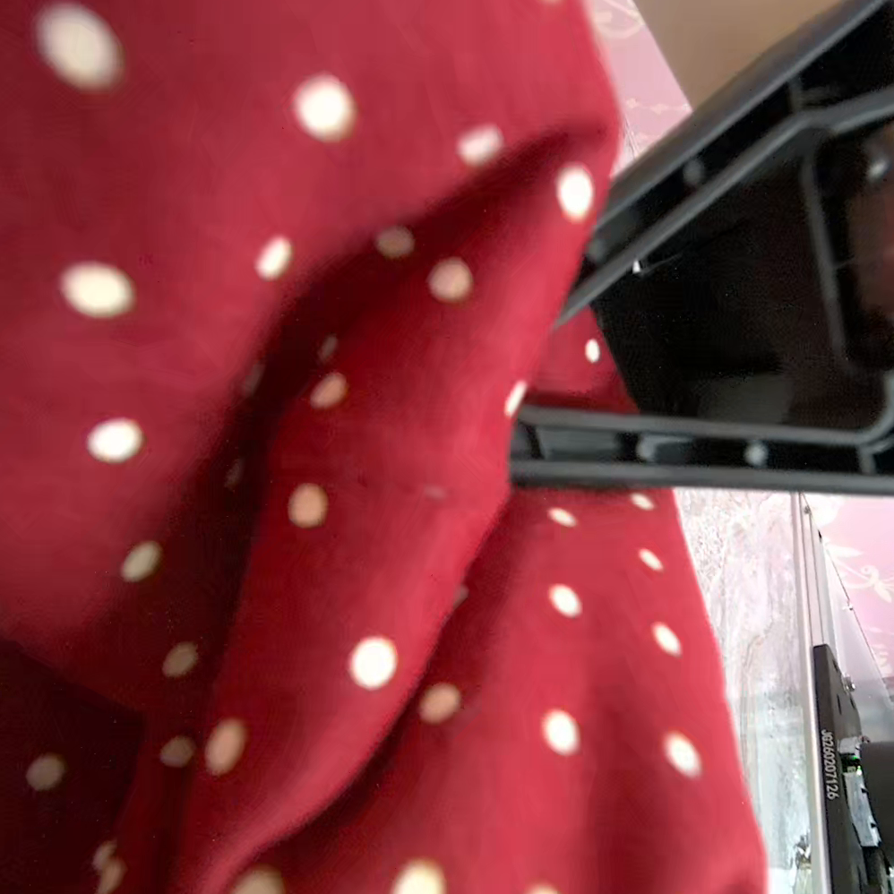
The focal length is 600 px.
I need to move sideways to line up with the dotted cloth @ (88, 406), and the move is 3.5 centimetres to the left.
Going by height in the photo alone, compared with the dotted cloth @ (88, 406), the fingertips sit lower.
